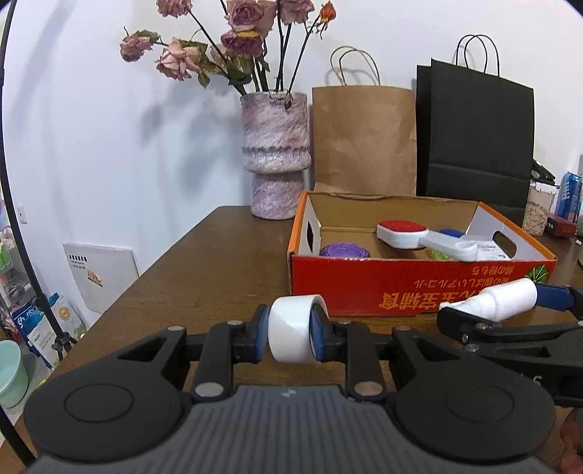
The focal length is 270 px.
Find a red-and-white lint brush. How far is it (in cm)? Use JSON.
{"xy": [408, 233], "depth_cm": 32.3}
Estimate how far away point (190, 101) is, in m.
0.556
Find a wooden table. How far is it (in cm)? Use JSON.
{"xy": [204, 277], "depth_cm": 34.3}
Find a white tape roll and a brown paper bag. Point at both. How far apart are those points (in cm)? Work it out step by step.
White tape roll: at (293, 333), depth ≈ 11.8 cm
Brown paper bag: at (364, 142), depth ≈ 48.1 cm
Difference across the image ≈ 27.1 cm
Depth difference = 48.1 − 11.8 = 36.3 cm
Distance = √(difference across the image² + depth difference²) = √(27.1² + 36.3²) = 45.3 cm
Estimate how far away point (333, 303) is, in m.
0.260
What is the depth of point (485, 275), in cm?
22.7
